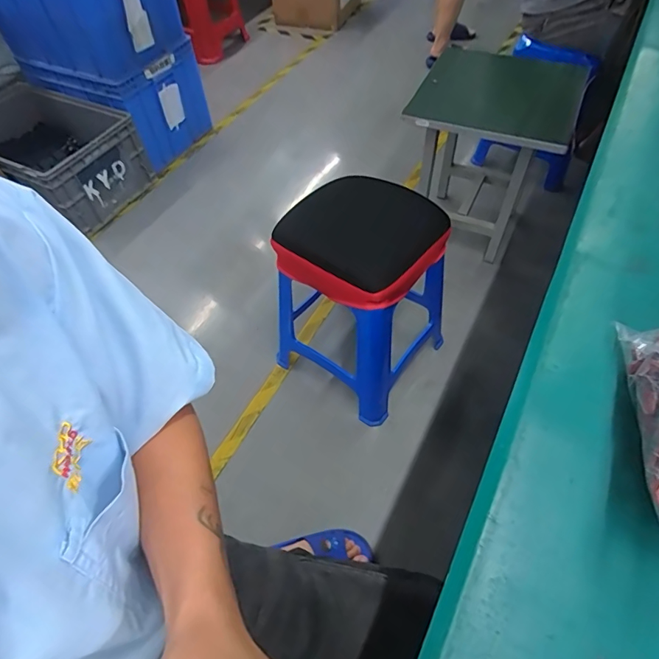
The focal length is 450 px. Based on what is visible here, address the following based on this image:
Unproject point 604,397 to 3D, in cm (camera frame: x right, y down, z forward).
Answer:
(22.0, 5.5, 35.9)

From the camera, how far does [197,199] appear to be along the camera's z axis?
1844 mm

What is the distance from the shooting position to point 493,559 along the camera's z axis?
0.968 feet

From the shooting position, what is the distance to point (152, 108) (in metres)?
1.605

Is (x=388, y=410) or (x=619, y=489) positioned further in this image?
(x=388, y=410)

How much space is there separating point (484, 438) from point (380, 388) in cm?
26.8

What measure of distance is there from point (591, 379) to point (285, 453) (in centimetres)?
88.0

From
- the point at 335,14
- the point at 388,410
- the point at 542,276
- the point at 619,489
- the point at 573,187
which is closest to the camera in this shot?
the point at 619,489

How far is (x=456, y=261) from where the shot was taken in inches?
57.10

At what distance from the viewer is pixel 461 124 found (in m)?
1.065

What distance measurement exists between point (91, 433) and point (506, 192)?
1.462m

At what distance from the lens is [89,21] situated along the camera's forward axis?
1357mm

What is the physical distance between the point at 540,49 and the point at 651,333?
134.4 cm

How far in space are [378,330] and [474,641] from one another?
659 millimetres

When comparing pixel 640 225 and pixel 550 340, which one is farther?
pixel 640 225

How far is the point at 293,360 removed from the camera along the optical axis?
1.239 meters

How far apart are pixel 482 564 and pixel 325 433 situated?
88.0 cm

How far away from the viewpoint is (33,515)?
0.231 metres

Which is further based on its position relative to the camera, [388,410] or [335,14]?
[335,14]

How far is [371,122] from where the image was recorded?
1.833 m

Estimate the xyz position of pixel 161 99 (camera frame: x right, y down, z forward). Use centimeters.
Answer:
(-61.2, -83.4, 162.4)

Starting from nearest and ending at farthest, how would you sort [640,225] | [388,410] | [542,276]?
[640,225] < [388,410] < [542,276]

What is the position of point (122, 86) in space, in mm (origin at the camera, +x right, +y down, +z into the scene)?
(-697, -819, 1507)
